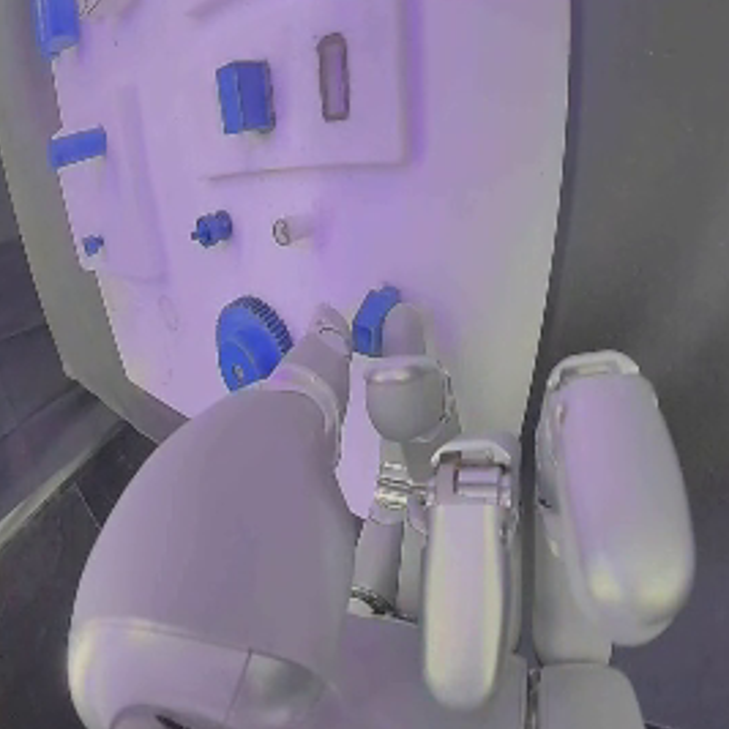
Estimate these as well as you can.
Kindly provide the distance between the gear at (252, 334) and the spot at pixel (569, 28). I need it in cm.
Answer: 17.1 centimetres
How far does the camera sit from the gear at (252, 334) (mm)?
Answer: 187 millimetres
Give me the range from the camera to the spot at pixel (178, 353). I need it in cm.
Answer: 27.0 centimetres
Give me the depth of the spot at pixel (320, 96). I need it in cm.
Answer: 12.3 centimetres
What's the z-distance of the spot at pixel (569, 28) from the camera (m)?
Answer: 0.084 metres
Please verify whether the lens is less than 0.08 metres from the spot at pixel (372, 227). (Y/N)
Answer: N
